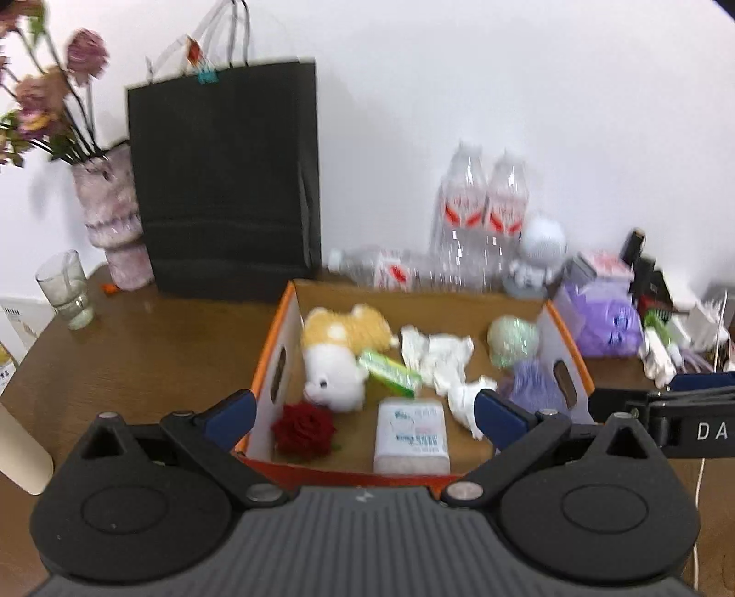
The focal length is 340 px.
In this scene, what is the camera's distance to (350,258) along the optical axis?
49.0cm

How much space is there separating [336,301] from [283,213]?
12.4cm

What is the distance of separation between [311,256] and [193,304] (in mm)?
193

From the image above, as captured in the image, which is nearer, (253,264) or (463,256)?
(253,264)

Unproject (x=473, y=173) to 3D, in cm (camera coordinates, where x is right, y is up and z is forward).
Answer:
(14.7, 18.3, 42.7)

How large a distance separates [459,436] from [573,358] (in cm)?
15.4

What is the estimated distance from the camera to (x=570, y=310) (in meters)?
0.415

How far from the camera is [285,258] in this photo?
43.3 cm

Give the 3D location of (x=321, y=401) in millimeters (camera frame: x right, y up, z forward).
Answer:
(-42, -89, 318)

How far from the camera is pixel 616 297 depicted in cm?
40.6

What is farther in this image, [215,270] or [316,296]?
[215,270]

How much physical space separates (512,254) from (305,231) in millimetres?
314

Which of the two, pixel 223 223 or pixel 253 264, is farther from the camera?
pixel 253 264

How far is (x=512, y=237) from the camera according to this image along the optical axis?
0.461 metres

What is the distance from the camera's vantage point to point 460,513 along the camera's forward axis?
0.053 m

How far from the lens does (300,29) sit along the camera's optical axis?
33.8 centimetres

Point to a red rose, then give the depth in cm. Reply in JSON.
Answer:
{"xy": [305, 429], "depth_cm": 29.5}

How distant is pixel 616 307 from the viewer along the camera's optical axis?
0.405 metres
